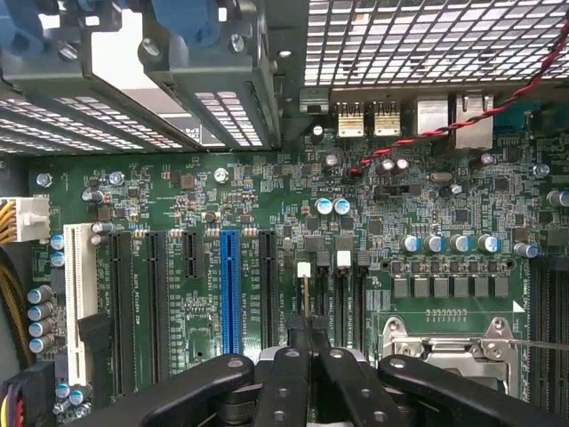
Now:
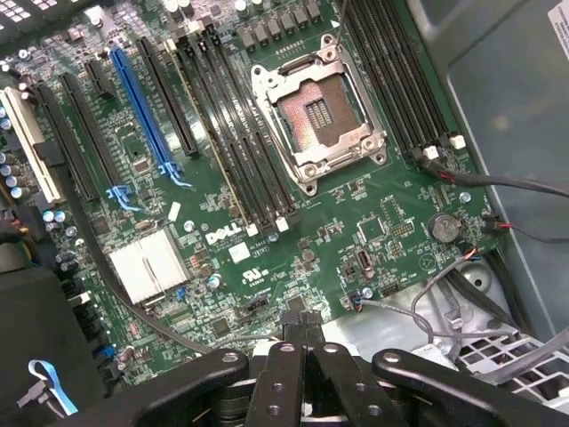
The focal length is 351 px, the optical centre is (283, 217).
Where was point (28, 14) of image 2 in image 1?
[141, 147]
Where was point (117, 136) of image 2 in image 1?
[186, 325]
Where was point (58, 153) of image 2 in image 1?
[105, 332]
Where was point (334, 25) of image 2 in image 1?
[516, 309]
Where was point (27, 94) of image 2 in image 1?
[98, 238]
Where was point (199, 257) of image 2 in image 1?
out of view
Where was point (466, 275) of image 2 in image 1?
out of view
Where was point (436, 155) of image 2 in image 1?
out of view
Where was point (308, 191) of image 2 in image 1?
out of view
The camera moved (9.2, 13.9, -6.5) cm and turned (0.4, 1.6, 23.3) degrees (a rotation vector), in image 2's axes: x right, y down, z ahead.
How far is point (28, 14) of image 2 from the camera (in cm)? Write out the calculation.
Same point in image 1: (141, 147)
Lens distortion: small
Corrected for the turn = (141, 147) rotated by (-0.4, -1.6, -23.3) degrees = (114, 213)
Shift in y = 213 − 14 = 199 px
Pixels from centre = 213 − 217 = -4 px
Depth = (focal length × move down − pixels from centre × move ahead) ÷ shift = (351 × 13.9 − (-4) × (-6.5)) ÷ 199 = (4878.9 − 26) ÷ 199 = 4852.9 ÷ 199 = 24.4 cm
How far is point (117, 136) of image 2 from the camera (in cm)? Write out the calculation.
Same point in image 1: (186, 325)
Lens distortion: small
Corrected for the turn = (186, 325) rotated by (-0.4, -1.6, -23.3) degrees = (227, 360)
Shift in y = 360 − 136 = 224 px
Pixels from centre = 360 − 217 = 143 px
Depth = (focal length × move down − pixels from centre × move ahead) ÷ shift = (351 × 13.9 − 143 × (-6.5)) ÷ 224 = (4878.9 − (-929.5)) ÷ 224 = 5808.4 ÷ 224 = 25.9 cm
